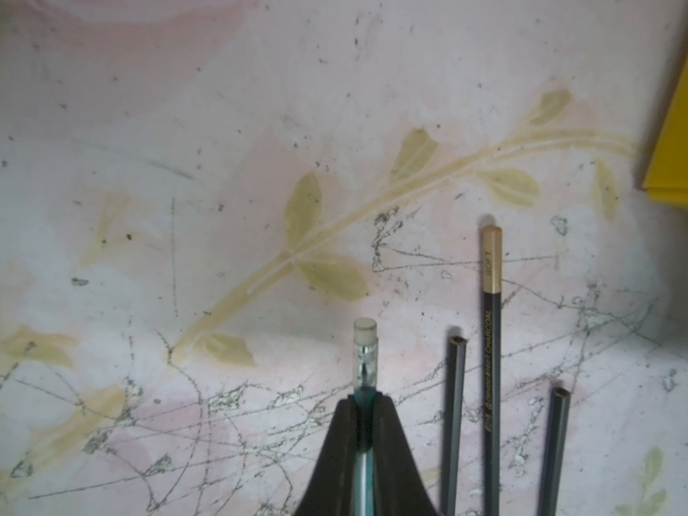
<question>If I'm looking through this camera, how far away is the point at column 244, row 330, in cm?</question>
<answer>It's roughly 11.7 cm from the lens.</answer>
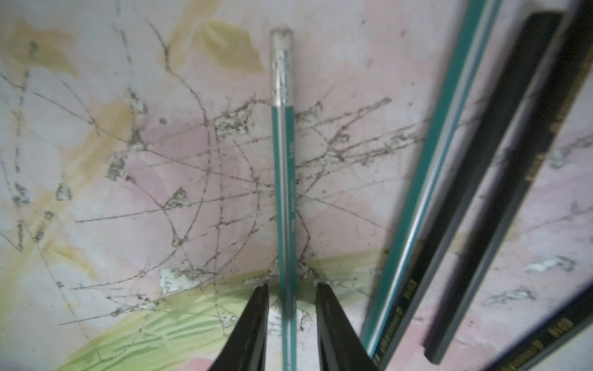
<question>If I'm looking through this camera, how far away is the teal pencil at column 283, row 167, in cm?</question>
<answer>It's roughly 7.5 cm from the lens.</answer>
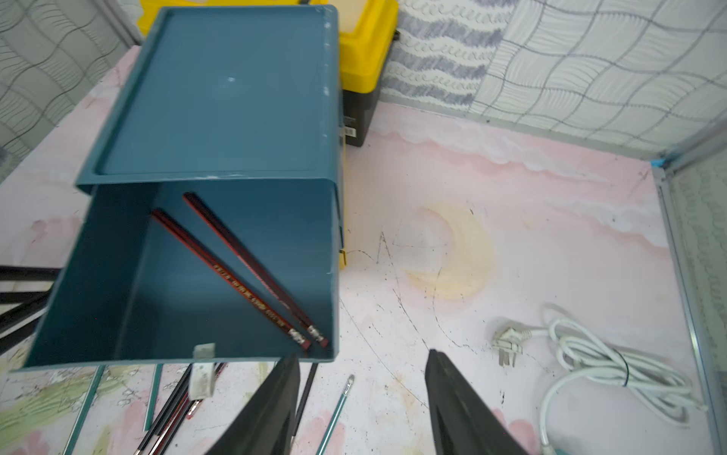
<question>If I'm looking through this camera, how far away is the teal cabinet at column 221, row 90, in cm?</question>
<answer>It's roughly 22.0 cm from the lens.</answer>
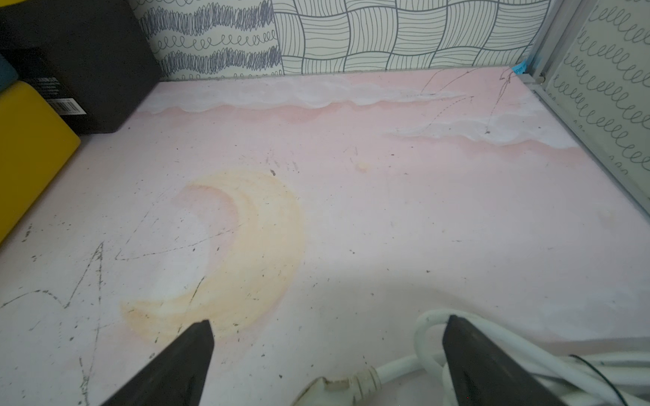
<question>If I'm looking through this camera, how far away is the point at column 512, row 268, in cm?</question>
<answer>It's roughly 18.3 cm from the lens.</answer>
